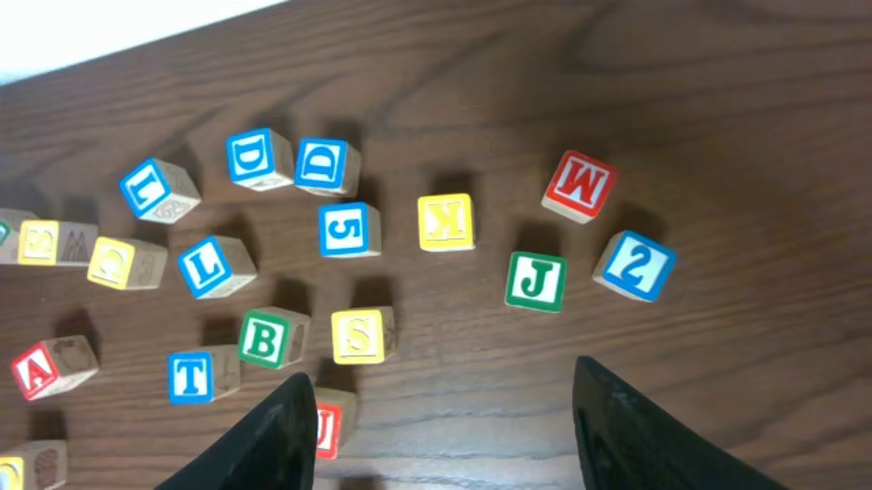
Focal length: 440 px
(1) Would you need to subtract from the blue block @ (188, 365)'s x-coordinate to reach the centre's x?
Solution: No
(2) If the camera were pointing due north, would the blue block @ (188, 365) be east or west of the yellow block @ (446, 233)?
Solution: West
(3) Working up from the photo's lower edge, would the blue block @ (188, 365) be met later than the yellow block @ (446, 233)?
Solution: No
